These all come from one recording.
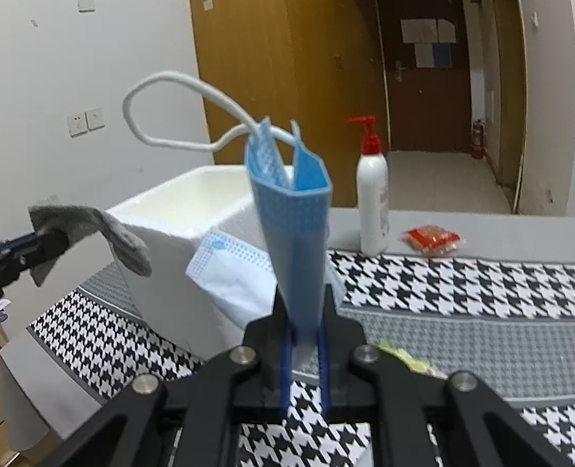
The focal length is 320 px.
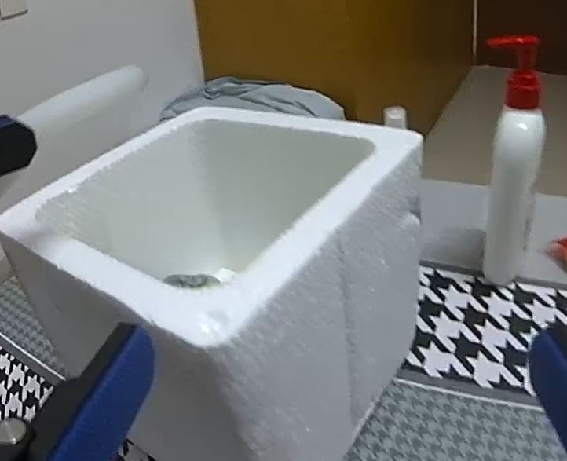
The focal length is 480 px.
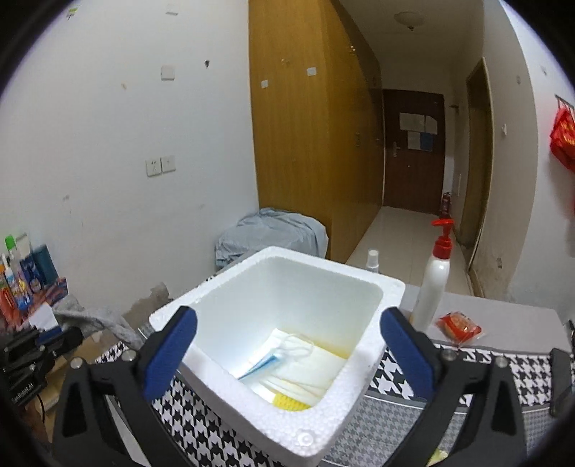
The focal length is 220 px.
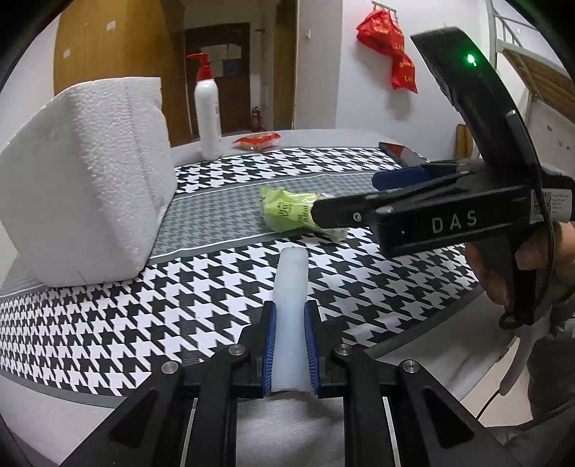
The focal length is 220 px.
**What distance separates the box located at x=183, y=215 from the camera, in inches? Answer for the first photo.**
15.8 inches

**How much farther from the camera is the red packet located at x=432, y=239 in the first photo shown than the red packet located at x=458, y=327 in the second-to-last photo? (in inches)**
6.3 inches

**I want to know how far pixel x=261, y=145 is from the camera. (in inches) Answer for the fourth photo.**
14.4 inches

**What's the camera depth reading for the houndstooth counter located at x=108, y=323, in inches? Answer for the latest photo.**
4.8 inches

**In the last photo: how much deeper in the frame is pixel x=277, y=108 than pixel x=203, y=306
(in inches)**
87.5 inches

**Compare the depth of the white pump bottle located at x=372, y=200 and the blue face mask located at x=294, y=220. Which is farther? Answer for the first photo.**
The white pump bottle

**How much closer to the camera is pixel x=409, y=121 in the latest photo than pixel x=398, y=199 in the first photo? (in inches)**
46.7 inches

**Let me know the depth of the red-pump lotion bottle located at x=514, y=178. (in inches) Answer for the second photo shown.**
12.5 inches

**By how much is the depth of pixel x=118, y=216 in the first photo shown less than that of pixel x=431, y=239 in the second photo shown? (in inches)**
5.7 inches

